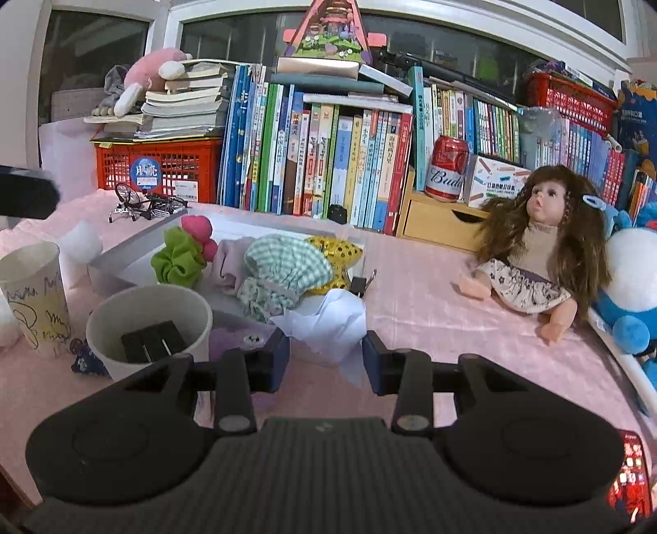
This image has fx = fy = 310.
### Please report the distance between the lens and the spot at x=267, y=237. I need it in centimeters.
29.1 centimetres or so.

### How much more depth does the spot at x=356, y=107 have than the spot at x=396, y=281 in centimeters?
Close to 11.1 centimetres.

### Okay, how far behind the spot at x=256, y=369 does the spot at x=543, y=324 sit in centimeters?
by 23.2 centimetres

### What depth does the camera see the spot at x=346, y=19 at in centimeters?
48.5 centimetres from the camera.

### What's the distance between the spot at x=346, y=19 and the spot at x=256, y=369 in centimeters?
Somewhere around 66.9 centimetres.

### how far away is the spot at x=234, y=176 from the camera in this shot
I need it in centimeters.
That's 57.1 centimetres.

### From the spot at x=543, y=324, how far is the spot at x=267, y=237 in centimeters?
About 36.3 centimetres apart.

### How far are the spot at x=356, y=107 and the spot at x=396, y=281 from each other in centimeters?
roughly 33.2 centimetres

